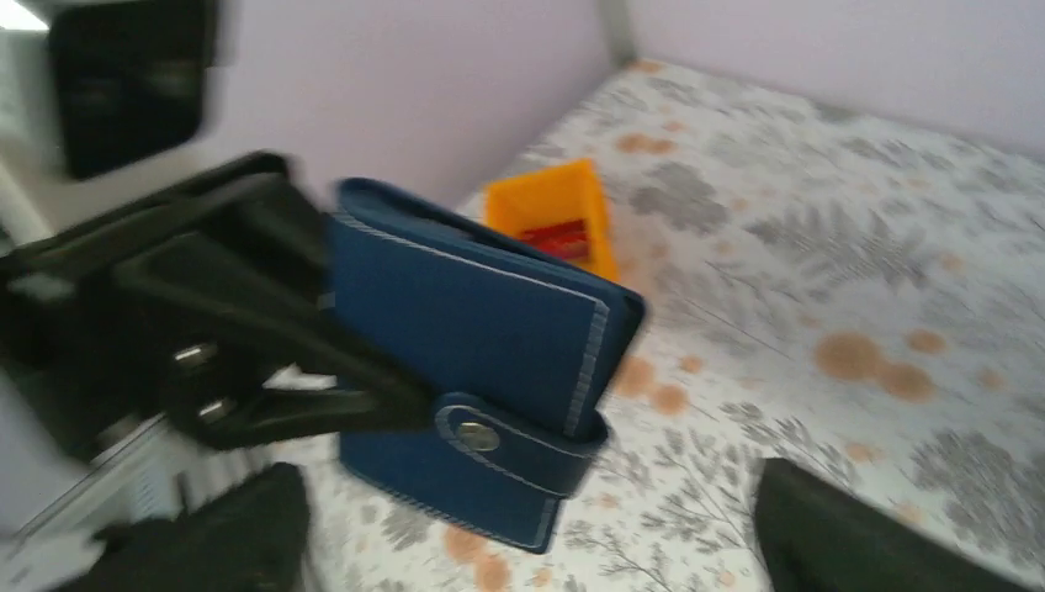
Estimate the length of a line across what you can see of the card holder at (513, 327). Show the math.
Real size ≈ 7.6 cm
Edges: (336, 316), (607, 435)
Size in the image = √((607 - 336)² + (435 - 316)²) = 296 px
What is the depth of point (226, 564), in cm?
7.2
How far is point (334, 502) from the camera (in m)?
0.503
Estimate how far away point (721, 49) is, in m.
0.657
